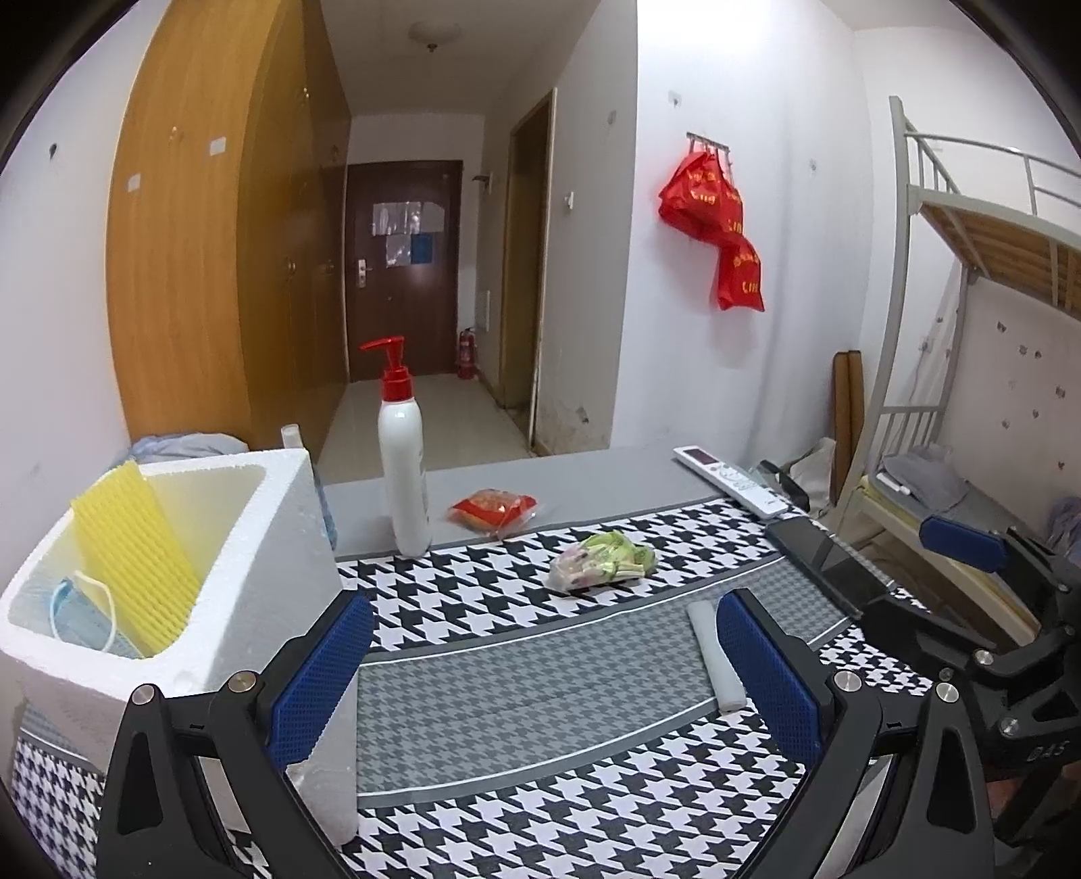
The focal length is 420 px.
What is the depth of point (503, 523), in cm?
40.6
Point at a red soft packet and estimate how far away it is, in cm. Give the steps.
Position in the image: (494, 511)
Edges: (451, 507), (528, 519)
Size in the image = √((528 − 451)² + (519 − 507)²) = 78 px
True size ≈ 8.3 cm
Distance from the camera = focal length × true size ÷ size in the image = 420 × 8.3 ÷ 78 = 44.7 cm
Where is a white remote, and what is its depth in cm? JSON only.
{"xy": [734, 482], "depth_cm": 50.4}
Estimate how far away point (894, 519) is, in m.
1.011
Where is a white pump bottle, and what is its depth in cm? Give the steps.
Position in the image: (406, 467)
Edges: (379, 451), (423, 443)
Size in the image = √((423 − 379)² + (451 − 443)²) = 45 px
True size ≈ 3.8 cm
Distance from the camera = focal length × true size ÷ size in the image = 420 × 3.8 ÷ 45 = 35.5 cm
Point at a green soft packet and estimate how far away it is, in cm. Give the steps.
Position in the image: (602, 562)
Edges: (592, 533), (603, 586)
Size in the image = √((603 − 592)² + (586 − 533)²) = 54 px
True size ≈ 4.8 cm
Distance from the camera = focal length × true size ÷ size in the image = 420 × 4.8 ÷ 54 = 37.3 cm
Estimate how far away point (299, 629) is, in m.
0.161
